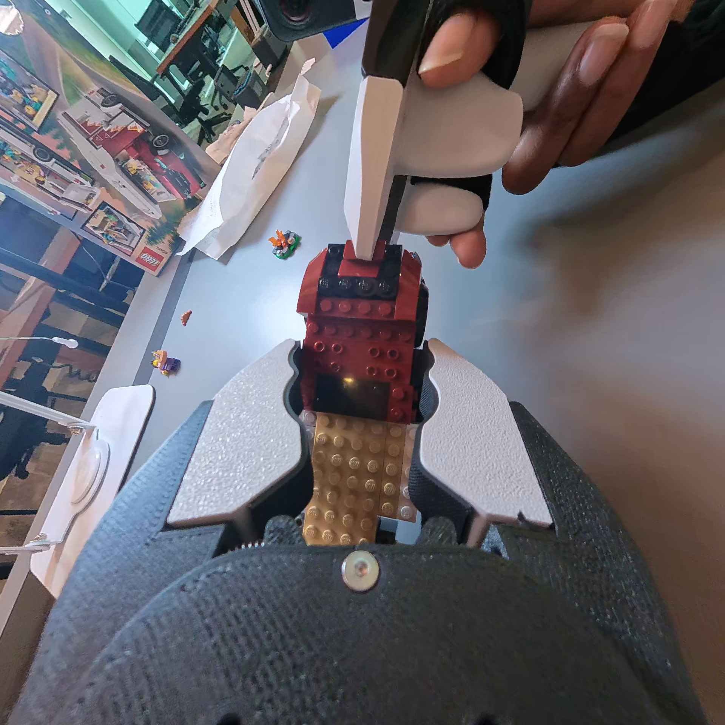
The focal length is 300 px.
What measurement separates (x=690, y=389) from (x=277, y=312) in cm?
27.9

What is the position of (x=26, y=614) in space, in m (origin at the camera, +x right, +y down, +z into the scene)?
(-0.373, 0.280, 0.338)

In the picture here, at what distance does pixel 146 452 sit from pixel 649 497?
405 millimetres

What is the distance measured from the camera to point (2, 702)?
0.297 m

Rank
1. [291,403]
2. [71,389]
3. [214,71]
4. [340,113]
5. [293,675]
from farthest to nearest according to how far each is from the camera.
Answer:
[71,389] → [214,71] → [340,113] → [291,403] → [293,675]

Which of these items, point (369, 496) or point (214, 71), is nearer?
point (369, 496)

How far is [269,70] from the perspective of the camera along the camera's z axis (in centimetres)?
74.8

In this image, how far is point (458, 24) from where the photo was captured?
95 mm

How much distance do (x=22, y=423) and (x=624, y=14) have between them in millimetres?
2058

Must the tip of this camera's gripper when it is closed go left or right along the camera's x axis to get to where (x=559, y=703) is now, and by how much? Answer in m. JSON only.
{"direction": "right", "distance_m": 0.025}

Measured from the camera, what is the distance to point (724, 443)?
0.110 m

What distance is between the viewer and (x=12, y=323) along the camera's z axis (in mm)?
1348

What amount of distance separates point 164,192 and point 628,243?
0.601 m

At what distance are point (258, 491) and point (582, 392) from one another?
0.469ft

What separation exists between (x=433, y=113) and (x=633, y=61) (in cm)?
8.2

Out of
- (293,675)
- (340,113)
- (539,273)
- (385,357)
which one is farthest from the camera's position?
(340,113)

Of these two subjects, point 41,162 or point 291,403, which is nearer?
point 291,403

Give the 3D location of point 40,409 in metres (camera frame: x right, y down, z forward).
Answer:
(-0.383, 0.055, 0.361)

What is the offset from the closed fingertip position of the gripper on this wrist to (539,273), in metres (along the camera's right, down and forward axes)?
(0.099, -0.040, 0.025)

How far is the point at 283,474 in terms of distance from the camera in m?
0.069

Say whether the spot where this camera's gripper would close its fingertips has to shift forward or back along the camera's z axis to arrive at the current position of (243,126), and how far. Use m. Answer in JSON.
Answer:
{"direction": "forward", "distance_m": 0.405}

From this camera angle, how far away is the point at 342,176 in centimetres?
32.2

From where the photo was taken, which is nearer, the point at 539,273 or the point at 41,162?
the point at 539,273

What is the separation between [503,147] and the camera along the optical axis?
0.348 ft

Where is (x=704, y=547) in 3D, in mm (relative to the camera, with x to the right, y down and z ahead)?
(116, 63, 103)

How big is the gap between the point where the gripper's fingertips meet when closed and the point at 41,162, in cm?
55.0

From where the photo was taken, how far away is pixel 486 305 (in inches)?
7.06
